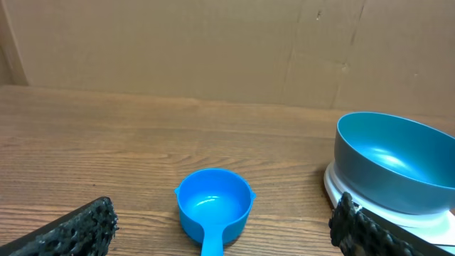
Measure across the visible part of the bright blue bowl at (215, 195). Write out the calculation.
Physical size ≈ 8.9 cm
Edges: (184, 230), (248, 185)
Apparent size = sqrt((248 - 184)^2 + (230 - 185)^2) = 78 px
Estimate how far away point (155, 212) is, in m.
0.294
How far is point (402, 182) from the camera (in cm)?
23.9
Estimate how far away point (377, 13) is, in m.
0.532
